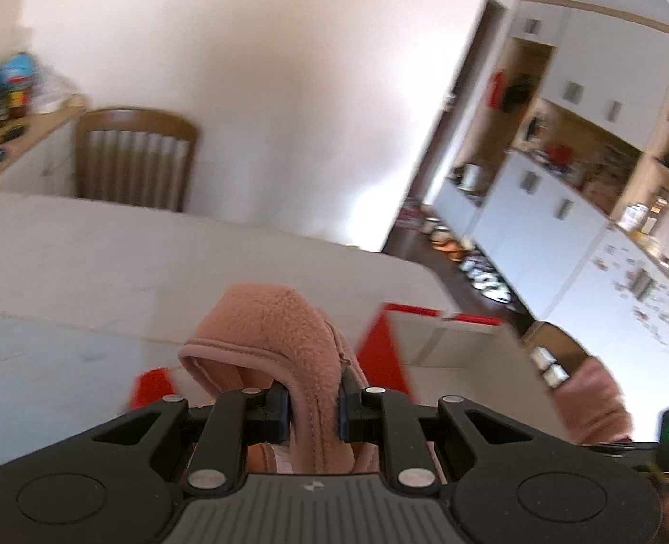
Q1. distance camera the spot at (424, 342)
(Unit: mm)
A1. 477

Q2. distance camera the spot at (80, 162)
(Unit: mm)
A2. 932

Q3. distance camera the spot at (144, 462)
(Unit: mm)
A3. 57

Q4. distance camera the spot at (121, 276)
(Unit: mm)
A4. 427

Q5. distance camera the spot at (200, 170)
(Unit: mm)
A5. 1172

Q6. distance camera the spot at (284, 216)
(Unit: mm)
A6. 1386

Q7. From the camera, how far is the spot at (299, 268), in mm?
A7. 578

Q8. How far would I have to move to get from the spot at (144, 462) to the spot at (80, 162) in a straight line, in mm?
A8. 1257

